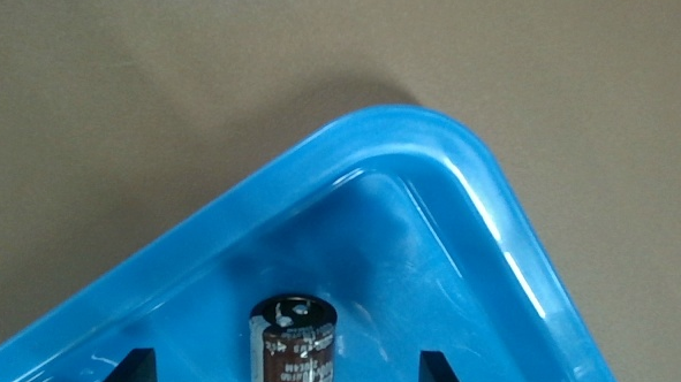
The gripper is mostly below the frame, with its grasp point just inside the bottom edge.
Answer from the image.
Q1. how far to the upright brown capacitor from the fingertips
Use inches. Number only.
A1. 0.9

